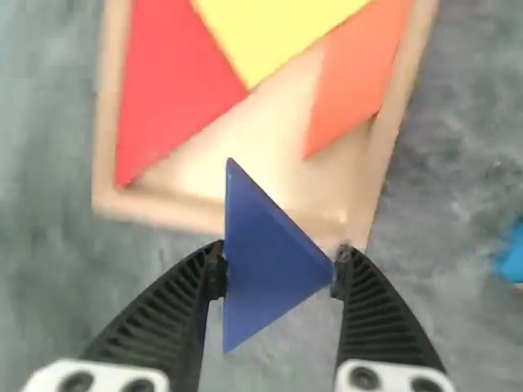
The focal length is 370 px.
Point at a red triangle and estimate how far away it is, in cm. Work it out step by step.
Location: (181, 82)
Endpoints: (123, 89), (237, 101)
Size in pixels = √((237 - 123)² + (101 - 89)²) = 115 px
Real size ≈ 4.7 cm
Distance from the camera = focal length · real size / size in pixels = 370 · 4.7 / 115 = 15.1 cm
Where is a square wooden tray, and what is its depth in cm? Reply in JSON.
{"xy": [329, 191], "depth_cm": 16.3}
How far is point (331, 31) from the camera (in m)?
0.14
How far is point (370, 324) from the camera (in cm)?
9.2
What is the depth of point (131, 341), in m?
0.08
